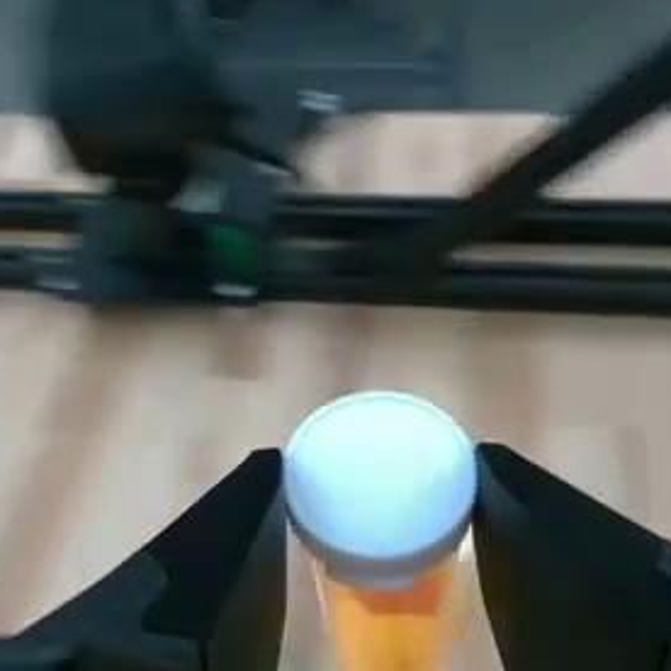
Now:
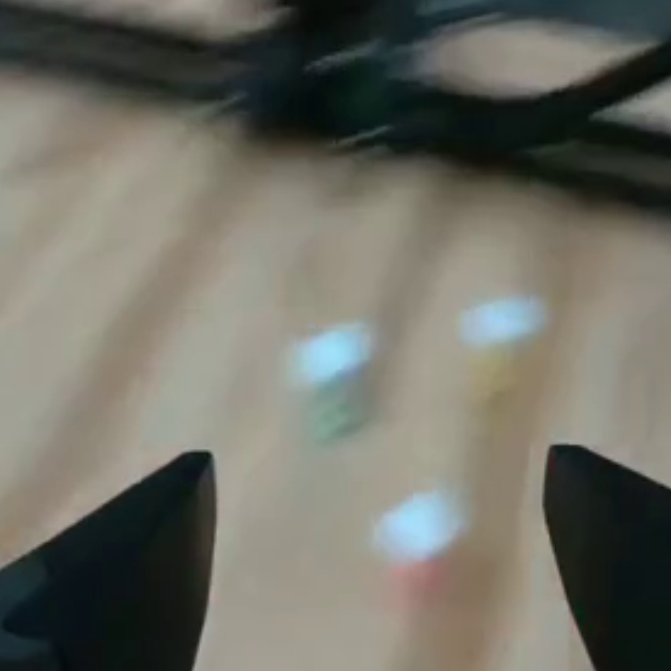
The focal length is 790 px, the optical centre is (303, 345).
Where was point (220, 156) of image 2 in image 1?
[81, 335]
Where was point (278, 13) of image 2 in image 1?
[106, 166]
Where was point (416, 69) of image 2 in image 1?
[289, 193]
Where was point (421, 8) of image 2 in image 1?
[276, 127]
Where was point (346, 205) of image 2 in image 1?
[234, 376]
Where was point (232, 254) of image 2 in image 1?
[101, 471]
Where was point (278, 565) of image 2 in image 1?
out of view
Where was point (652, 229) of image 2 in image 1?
[604, 333]
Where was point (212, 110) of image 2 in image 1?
[61, 285]
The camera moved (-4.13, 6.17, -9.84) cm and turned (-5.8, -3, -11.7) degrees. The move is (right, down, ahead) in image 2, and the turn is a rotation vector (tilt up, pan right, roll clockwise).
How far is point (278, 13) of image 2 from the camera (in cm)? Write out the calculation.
Match in image 1: (106, 166)
Lens distortion: small
Corrected for the turn = (106, 166) rotated by (5.8, 3, 11.7) degrees = (193, 49)
Shift in x = 193 - 278 = -85 px
Pixels from centre = 193 - 303 = -110 px
Depth = (focal length * move right - pixels from centre * move ahead) / shift = (790 * (-4.13) - (-110) * (-9.84)) / (-85) = (-3262.7 - 1082.4) / (-85) = -4345.1 / (-85) = 51.1 cm
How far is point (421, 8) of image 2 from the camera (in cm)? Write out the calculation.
Match in image 1: (276, 127)
Lens distortion: small
Corrected for the turn = (276, 127) rotated by (5.8, 3, 11.7) degrees = (372, 42)
Shift in x = 372 - 421 = -49 px
Pixels from centre = 372 - 303 = 69 px
Depth = (focal length * move right - pixels from centre * move ahead) / shift = (790 * (-4.13) - 69 * (-9.84)) / (-49) = (-3262.7 - (-678.96)) / (-49) = -2583.74 / (-49) = 52.7 cm
